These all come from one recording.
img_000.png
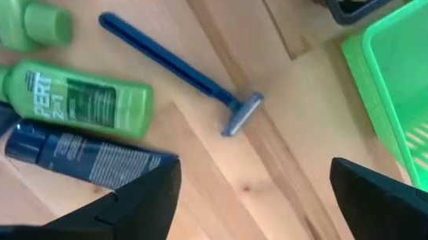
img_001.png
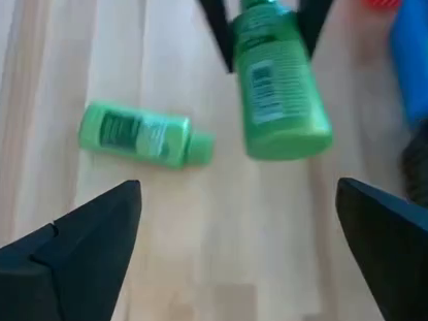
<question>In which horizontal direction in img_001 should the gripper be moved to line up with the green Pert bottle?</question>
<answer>Right.</answer>
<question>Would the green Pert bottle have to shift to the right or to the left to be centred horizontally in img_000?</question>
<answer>Right.</answer>
